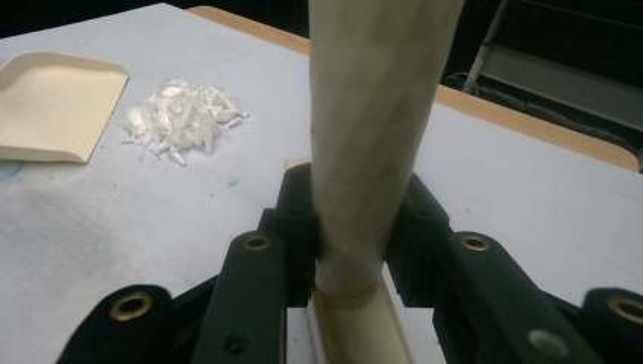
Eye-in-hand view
1. Where in the image do you see the dustpan, and how far from the camera (in centimetres)? It may not be in the frame, in which case answer skip.
52,106, 35.4 cm
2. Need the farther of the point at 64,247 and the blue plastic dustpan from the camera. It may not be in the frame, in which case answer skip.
skip
3. I'd like the distance from the camera to the point at 112,288.
21.3 cm
4. Is the point at 637,117 nearer to the camera than the point at 611,222, or the other way round?
the point at 611,222
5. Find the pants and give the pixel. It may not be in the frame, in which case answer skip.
skip
